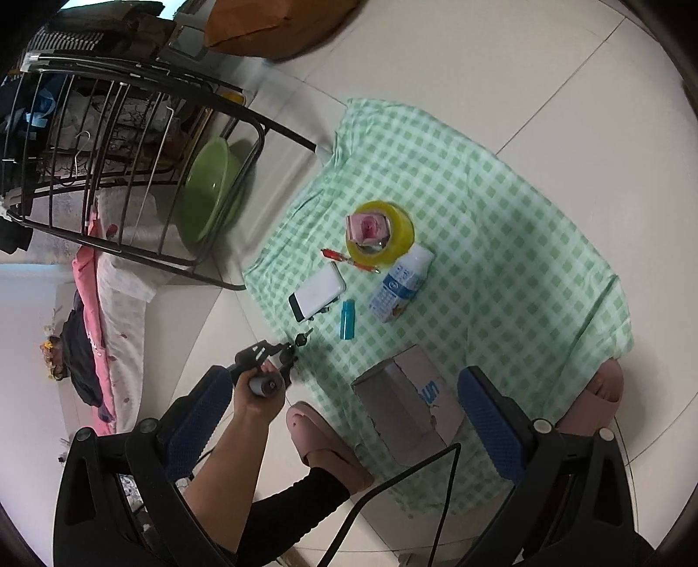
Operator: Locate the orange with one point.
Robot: This image doesn't seem to have an orange in it.
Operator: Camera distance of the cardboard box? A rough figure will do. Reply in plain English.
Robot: Close to 16 inches.
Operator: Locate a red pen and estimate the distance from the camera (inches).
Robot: x=349, y=260, 19 inches
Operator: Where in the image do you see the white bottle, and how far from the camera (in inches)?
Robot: x=402, y=284, 15 inches
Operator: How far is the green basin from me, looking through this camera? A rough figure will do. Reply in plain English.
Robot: Close to 31 inches.
